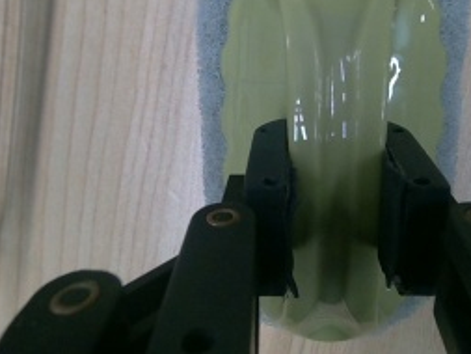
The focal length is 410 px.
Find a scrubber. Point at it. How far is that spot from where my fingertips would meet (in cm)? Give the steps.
Where the fingertips would meet: at (321, 157), depth: about 11.4 cm
Scrubber: at (334, 6), depth: about 8.6 cm
Forward = object depth - fingertip depth = 8.6 - 11.4 = -2.8 cm
Right of the fingertips: about 0.0 cm
Down from the fingertips: about -3.4 cm
Distance = sqrt(forward^2 + right^2 + down^2) = sqrt((-2.8)^2 + 0.0^2 + (-3.4)^2) = 4.4 cm
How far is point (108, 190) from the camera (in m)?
0.177
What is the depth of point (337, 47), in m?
0.086
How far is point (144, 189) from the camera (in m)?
0.175
